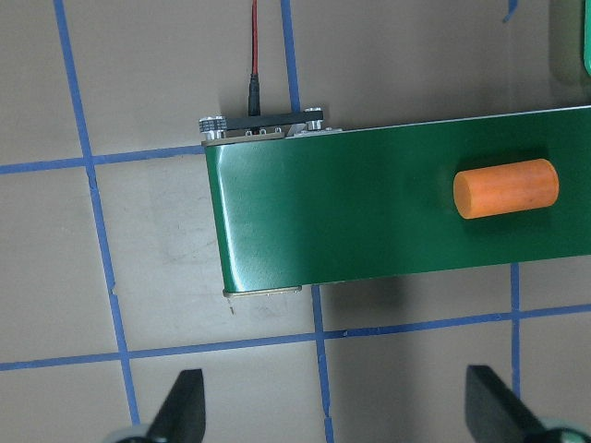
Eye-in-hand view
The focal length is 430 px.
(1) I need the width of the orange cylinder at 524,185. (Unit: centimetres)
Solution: roughly 4.4 centimetres
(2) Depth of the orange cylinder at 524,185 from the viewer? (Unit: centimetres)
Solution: roughly 38.7 centimetres
